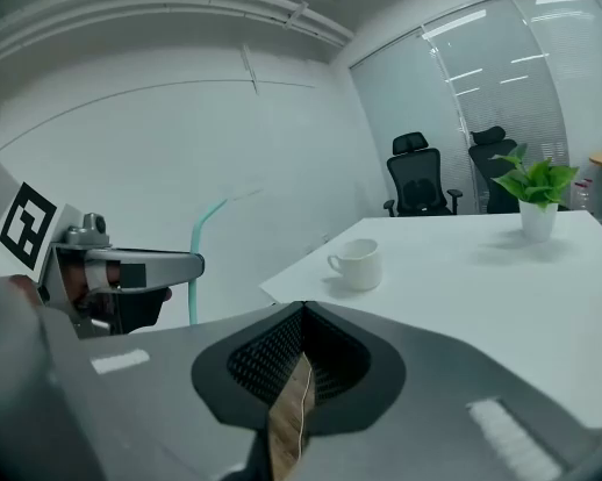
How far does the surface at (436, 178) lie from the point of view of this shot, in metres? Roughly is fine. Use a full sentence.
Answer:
The surface at (436, 178) is at a depth of 1.3 m.
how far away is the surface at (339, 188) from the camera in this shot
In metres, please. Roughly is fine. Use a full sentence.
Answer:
The surface at (339, 188) appears at a camera distance of 2.0 m.
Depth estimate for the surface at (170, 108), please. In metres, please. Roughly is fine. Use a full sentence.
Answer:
Seen from the camera, the surface at (170, 108) lies at a depth of 1.0 m.
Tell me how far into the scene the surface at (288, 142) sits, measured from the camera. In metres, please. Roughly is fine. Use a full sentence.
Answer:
From the lens, the surface at (288, 142) is about 1.6 m away.
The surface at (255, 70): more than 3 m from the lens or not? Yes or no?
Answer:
no
